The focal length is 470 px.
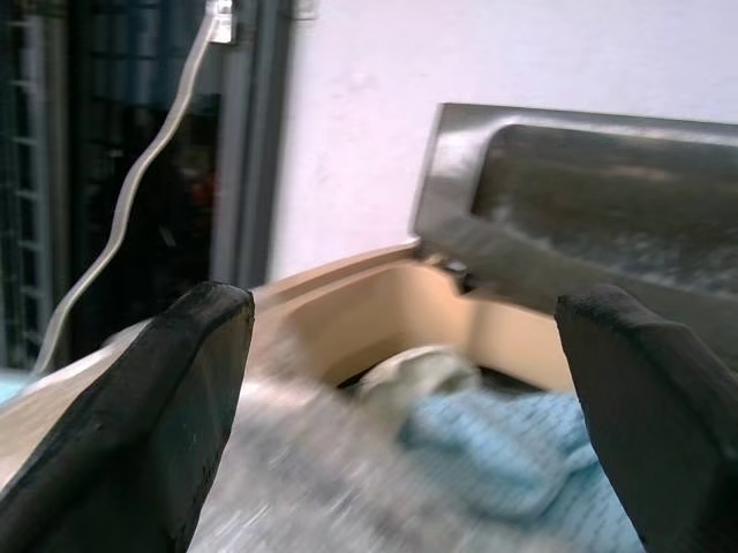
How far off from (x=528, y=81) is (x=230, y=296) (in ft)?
1.712

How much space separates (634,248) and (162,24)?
3.458 feet

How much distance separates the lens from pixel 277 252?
75.2cm

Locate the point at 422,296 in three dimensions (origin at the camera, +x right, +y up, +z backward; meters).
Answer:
(0.046, -0.022, -0.402)

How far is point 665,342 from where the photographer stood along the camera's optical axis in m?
0.069

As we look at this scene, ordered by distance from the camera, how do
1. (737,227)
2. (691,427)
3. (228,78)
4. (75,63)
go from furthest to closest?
(75,63)
(228,78)
(737,227)
(691,427)

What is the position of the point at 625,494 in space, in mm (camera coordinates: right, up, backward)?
(43, -38, -78)

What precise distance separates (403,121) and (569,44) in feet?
0.672

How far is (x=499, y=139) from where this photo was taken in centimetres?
38.1

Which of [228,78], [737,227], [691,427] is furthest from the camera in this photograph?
[228,78]

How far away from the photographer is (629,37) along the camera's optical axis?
46.5 centimetres

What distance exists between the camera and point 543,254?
14.40 inches

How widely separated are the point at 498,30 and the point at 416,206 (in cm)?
26.1

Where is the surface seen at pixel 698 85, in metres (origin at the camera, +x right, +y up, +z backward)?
(0.312, 0.175, -0.442)

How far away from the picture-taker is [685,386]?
0.205 ft

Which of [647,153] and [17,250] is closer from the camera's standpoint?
[647,153]

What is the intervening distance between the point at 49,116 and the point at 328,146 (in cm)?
79.0

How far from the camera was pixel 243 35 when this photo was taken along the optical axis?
667mm

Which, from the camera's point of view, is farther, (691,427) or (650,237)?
(650,237)

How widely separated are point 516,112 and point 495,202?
73 millimetres

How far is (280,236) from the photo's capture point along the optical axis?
742mm

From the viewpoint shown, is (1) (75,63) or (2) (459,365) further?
(1) (75,63)

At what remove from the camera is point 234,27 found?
0.665 meters
